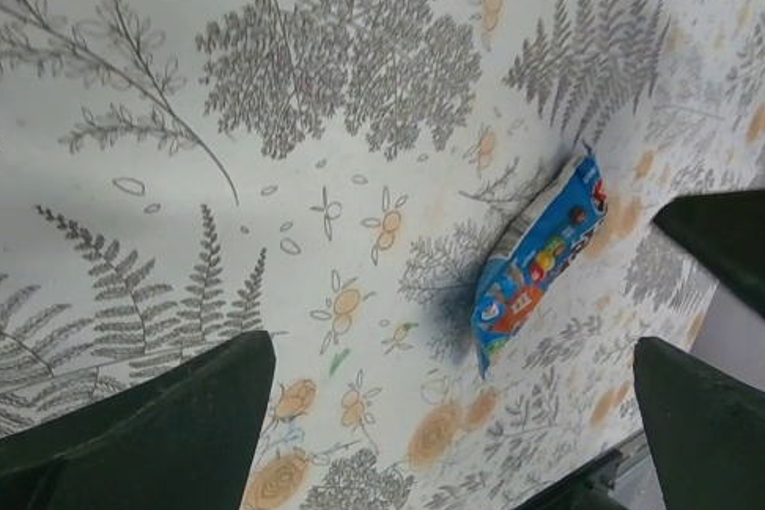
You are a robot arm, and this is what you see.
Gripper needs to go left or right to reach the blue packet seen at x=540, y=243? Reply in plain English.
To bring the tool in line with the blue packet seen at x=540, y=243, nudge it right.

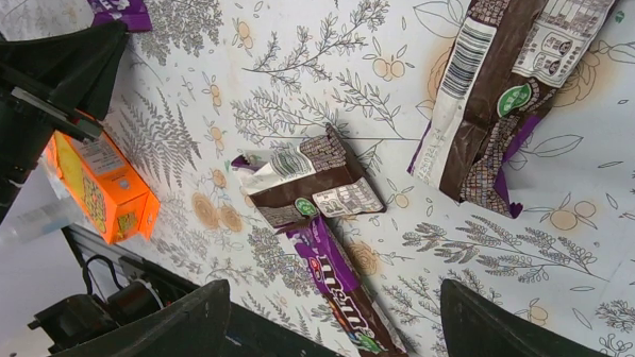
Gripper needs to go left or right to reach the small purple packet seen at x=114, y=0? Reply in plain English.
To bring the tool in line with the small purple packet seen at x=114, y=0, nudge it left.

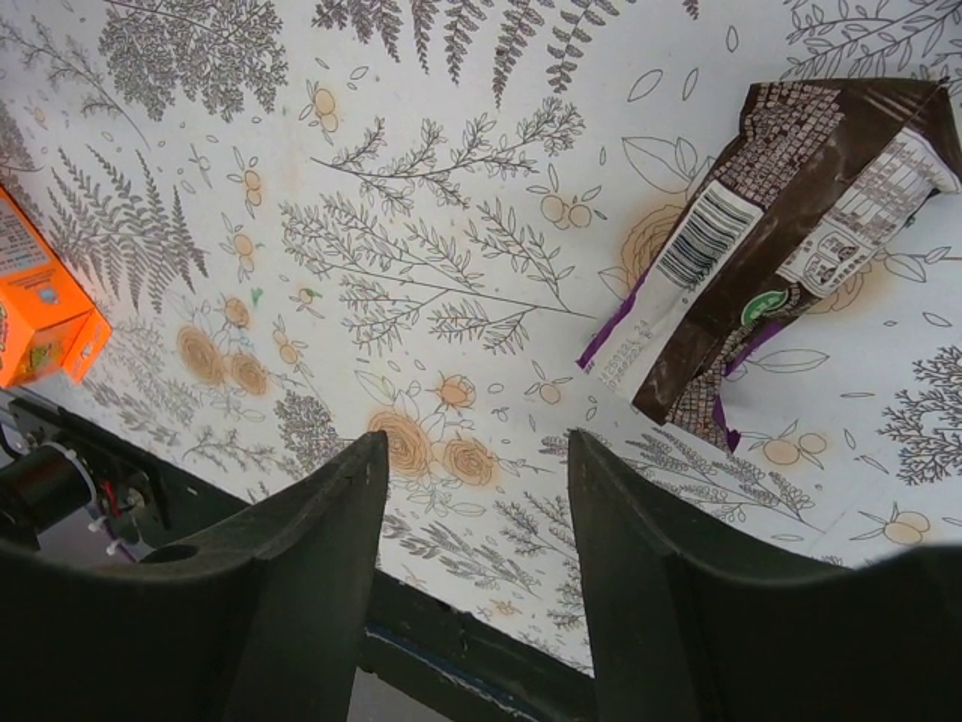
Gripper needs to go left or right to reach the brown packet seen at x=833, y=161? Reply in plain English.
To bring the tool in line with the brown packet seen at x=833, y=161, nudge it right.

